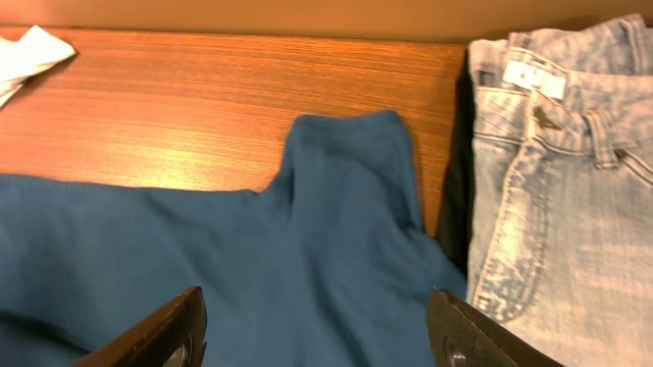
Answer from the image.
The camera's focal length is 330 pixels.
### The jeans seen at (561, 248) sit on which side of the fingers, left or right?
right

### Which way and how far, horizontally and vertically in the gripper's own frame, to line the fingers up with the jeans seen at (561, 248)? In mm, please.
167 millimetres right, 66 millimetres down

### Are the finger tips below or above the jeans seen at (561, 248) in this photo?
below

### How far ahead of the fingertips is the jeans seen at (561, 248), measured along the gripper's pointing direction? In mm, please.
120 millimetres

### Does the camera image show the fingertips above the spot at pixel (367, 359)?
yes

